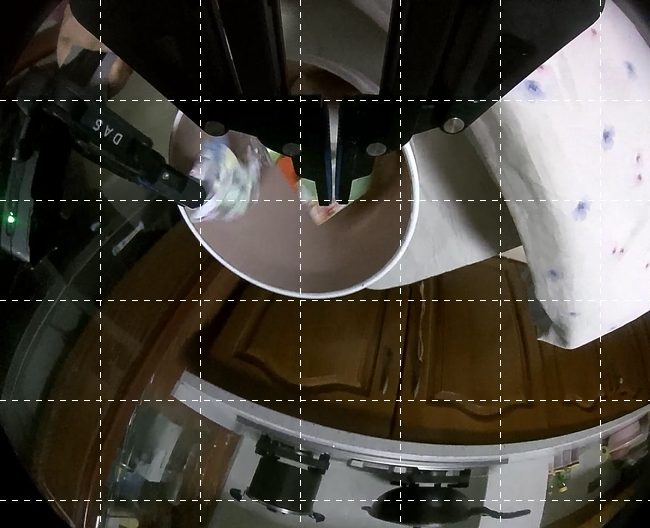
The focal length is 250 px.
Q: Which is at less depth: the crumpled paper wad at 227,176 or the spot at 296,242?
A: crumpled paper wad at 227,176
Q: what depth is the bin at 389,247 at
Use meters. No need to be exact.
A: 0.18
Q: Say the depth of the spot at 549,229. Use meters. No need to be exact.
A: 0.14
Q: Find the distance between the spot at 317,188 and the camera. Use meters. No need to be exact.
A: 0.10
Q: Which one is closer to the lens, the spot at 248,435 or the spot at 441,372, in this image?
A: spot at 441,372
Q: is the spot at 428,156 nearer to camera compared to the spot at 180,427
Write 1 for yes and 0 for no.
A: 1
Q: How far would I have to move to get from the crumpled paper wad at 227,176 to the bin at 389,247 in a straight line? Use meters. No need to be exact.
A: 0.14
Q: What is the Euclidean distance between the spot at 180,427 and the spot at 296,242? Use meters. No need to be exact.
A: 0.71
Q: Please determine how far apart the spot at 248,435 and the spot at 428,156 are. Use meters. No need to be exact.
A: 1.06
